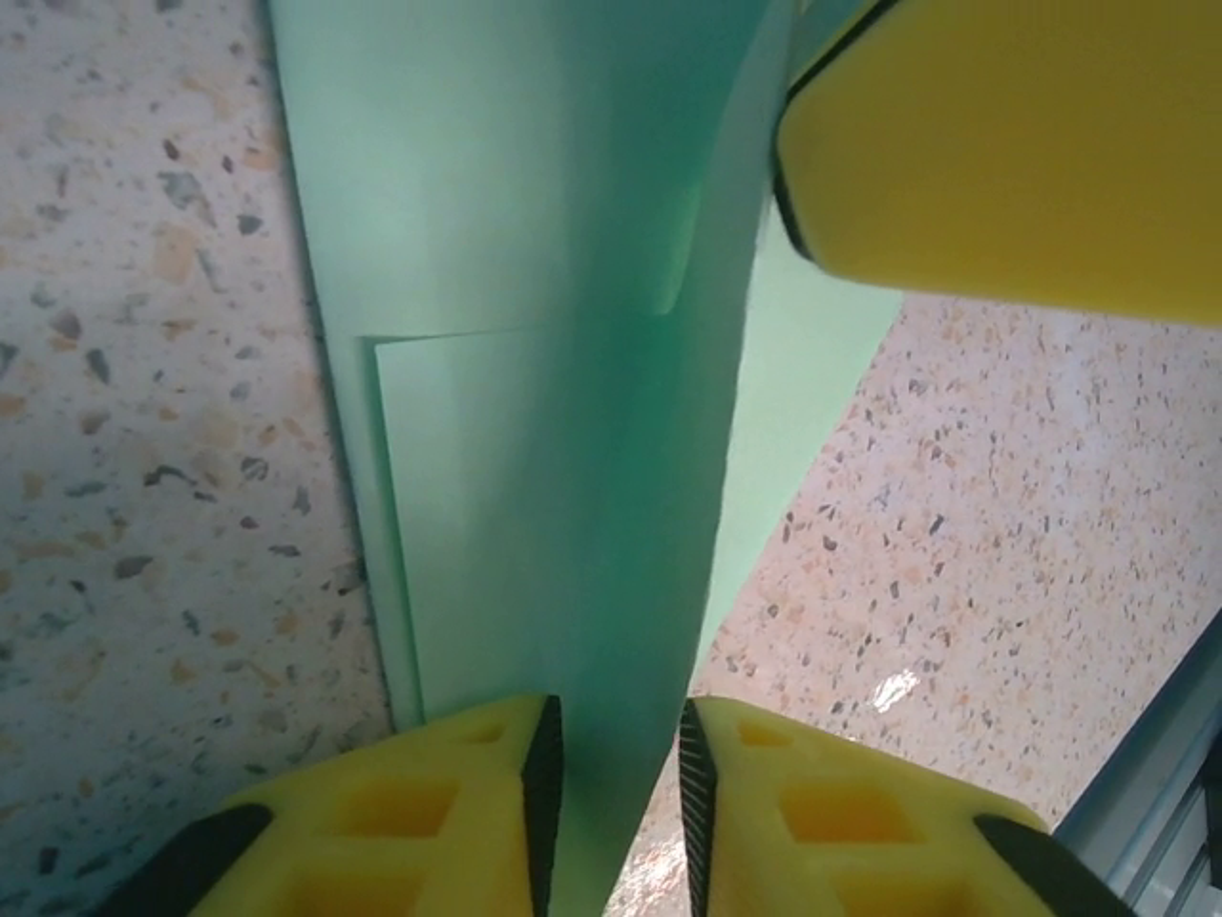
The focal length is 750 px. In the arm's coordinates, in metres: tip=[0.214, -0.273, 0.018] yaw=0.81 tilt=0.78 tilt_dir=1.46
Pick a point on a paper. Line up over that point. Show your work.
Paper: at (535, 287)
Going straight down, the gripper lands at: (621, 730)
Offset right in the image ~ -0.009 m
Offset up in the image ~ 0.055 m
Image right, in the arm's axes = (cos(yaw), sin(yaw)) = (cos(0.81), sin(0.81)) = (0.689, 0.724)
Image up, in the arm's axes = (-sin(yaw), cos(yaw)) = (-0.724, 0.689)
Move = offset right * image right + offset up * image up = -0.009 * (0.689, 0.724) + 0.055 * (-0.724, 0.689) = (-0.046, 0.031) m
New position = tip + move = (0.214, -0.273) + (-0.046, 0.031) = (0.168, -0.242) m
Distance to move = sqrt((-0.046)**2 + 0.031**2) = 0.055 m
Lined up before the move (within 0.02 m)? 0.055 >= 0.02, so no
